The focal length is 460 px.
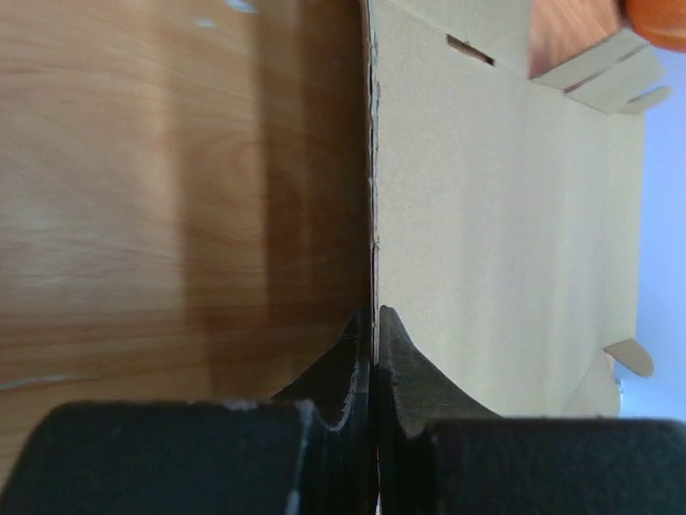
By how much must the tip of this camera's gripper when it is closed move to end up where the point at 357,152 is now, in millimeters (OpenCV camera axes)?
(-5, -56, 18)

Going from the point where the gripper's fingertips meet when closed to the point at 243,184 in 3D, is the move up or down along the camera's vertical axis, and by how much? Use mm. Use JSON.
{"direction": "up", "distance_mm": 39}

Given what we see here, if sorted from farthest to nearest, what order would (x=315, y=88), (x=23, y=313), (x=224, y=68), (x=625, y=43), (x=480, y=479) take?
(x=625, y=43) → (x=315, y=88) → (x=224, y=68) → (x=23, y=313) → (x=480, y=479)

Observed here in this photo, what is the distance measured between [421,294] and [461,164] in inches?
2.63

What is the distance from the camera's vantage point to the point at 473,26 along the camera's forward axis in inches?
8.67

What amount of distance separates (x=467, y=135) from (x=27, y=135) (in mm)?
178

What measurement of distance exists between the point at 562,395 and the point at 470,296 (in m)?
0.186

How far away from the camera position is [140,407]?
0.114 feet

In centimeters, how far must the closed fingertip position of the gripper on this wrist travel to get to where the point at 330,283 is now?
2.0

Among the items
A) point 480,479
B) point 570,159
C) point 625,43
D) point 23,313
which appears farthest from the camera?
point 570,159

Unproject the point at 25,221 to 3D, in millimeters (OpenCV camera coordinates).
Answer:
(-61, -7, 94)

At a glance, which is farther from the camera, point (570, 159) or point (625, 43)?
point (570, 159)

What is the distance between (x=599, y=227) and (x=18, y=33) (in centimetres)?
43.1

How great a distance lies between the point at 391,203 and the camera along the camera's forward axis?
17.9 cm

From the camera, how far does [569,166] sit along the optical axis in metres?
0.336

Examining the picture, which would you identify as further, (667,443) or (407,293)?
(407,293)

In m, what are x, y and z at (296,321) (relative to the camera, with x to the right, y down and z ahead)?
(-0.014, 0.020, 0.149)

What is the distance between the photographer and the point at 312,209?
151 millimetres

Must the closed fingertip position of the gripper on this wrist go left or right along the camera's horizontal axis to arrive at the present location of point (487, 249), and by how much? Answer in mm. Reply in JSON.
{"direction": "right", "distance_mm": 67}

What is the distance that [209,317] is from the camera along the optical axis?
0.125 meters

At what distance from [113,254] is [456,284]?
15.5cm

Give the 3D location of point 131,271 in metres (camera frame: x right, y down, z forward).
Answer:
(-0.048, 0.003, 0.109)

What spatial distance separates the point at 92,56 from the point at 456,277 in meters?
0.167

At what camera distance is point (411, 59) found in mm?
183

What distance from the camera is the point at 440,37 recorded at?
7.80 inches

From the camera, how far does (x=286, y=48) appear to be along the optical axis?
140 mm

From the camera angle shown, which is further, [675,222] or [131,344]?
[675,222]
